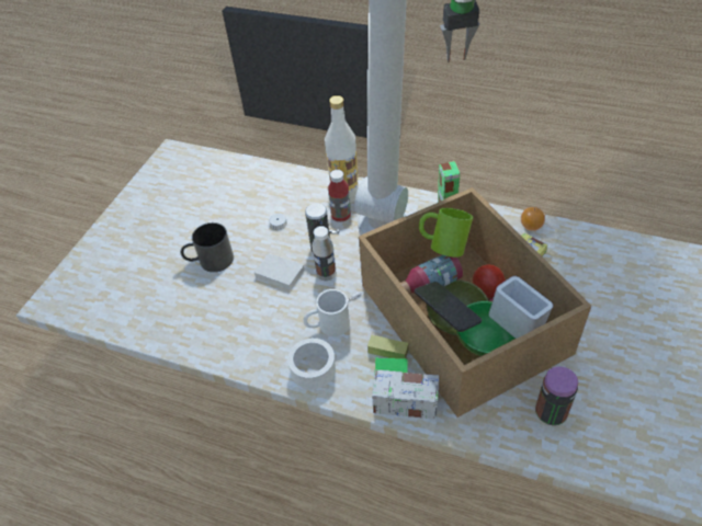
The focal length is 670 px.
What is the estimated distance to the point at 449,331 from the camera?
1.437 meters

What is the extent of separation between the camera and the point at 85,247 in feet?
5.654

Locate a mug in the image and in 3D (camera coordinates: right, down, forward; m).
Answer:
(449, 231), at (0.209, -0.066, 1.417)

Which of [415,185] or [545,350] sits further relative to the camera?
[415,185]

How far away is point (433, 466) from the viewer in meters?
2.074

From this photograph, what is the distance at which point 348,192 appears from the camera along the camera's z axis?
5.486 ft

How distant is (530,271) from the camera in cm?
142.9

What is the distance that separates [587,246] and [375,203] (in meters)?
0.527

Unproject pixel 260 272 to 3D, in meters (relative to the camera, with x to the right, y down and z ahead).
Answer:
(-0.217, 0.022, 1.599)

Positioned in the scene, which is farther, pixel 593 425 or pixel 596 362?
pixel 596 362

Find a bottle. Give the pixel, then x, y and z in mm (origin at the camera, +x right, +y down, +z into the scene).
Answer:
(341, 148), at (-23, -281, 1632)

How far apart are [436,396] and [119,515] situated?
1.250 meters

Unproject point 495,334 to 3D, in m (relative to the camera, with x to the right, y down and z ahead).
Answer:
(0.304, 0.152, 1.407)

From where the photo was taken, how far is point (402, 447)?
212.2 centimetres

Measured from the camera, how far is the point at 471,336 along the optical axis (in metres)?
1.403

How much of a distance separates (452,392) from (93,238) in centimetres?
102.6

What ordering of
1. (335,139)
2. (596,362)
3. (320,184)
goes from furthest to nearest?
(320,184)
(335,139)
(596,362)

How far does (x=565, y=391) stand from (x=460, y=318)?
243 millimetres

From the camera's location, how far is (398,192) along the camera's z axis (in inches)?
61.95

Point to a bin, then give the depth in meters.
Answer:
[513, 312], 1.312 meters
